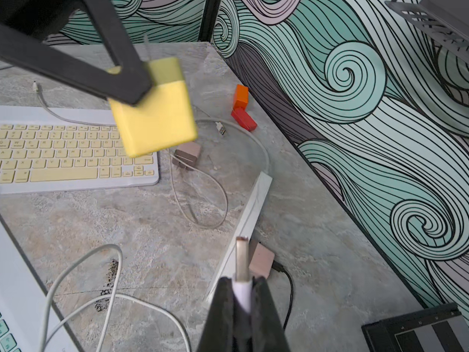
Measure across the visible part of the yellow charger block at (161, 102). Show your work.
True size ≈ 4.0 cm
Endpoints: (114, 117), (188, 95)
Apparent size = √((188 - 114)² + (117 - 95)²) = 77 px
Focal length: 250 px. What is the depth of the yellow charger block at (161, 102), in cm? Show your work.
Distance from the camera = focal length × true size / apparent size = 250 × 4.0 / 77 = 13.0 cm
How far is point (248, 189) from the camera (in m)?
0.479
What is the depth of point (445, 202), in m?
0.430
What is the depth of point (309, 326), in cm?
37.0
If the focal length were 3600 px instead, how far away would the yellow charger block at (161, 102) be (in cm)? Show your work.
Distance from the camera = focal length × true size / apparent size = 3600 × 4.0 / 77 = 187.0 cm
